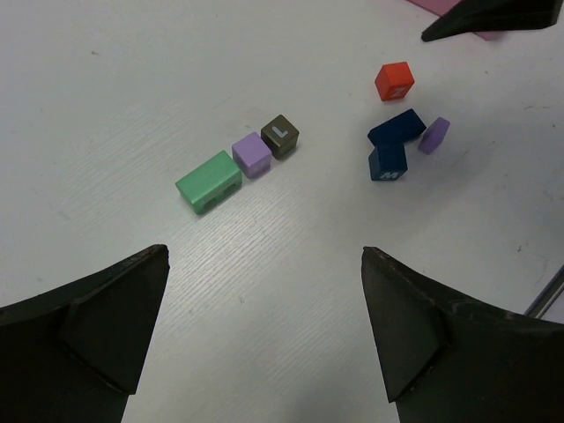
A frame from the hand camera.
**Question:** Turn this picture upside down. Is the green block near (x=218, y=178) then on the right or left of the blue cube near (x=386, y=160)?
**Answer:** right

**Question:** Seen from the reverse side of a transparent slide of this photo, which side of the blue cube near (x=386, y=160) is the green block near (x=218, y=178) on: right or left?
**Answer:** right

